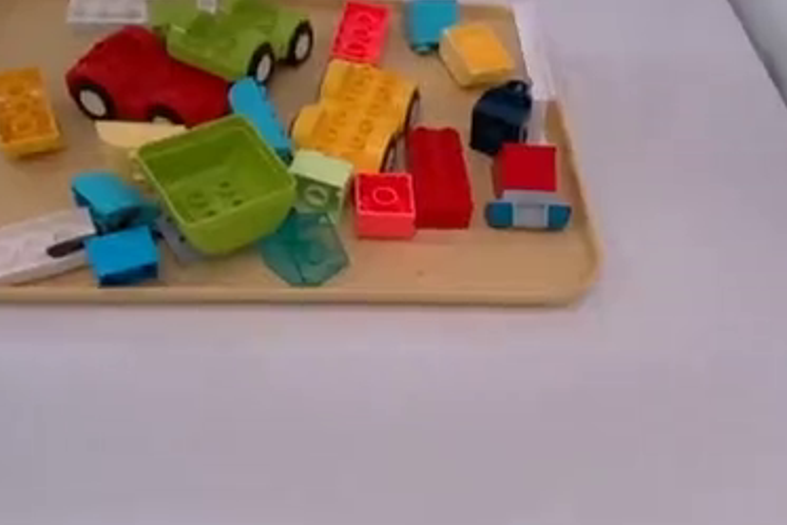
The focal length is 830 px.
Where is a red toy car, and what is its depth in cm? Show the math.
Position in the image: (125, 79)
Edges: (68, 69), (224, 80)
Span in the image = √((224 - 68)² + (80 - 69)²) = 156 px
True span ≈ 8.9 cm
Distance = focal length × true span / span in the image = 830 × 8.9 / 156 = 47.4 cm
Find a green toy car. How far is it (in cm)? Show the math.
Position in the image: (233, 36)
Edges: (151, 2), (302, 60)
Span in the image = √((302 - 151)² + (60 - 2)²) = 162 px
True span ≈ 10.0 cm
Distance = focal length × true span / span in the image = 830 × 10.0 / 162 = 51.2 cm
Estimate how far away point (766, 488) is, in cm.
41.6
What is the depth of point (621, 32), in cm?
62.2
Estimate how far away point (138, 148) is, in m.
0.427
